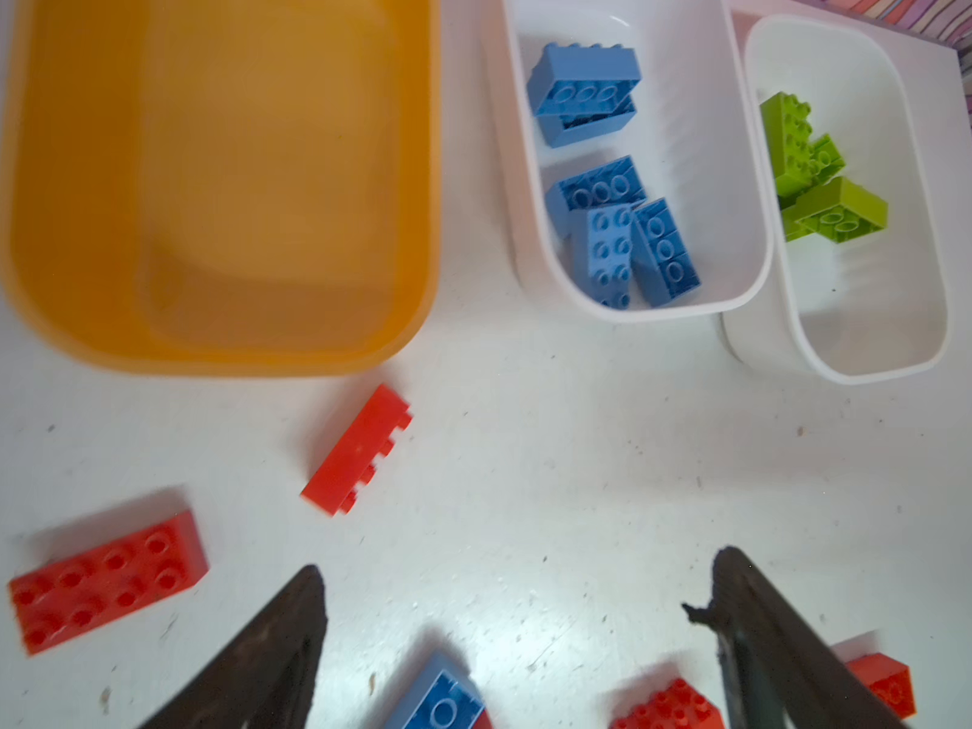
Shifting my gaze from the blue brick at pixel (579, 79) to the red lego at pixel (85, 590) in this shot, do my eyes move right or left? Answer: Left.
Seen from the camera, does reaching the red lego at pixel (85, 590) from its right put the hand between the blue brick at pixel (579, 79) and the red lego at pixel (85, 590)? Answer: Yes.
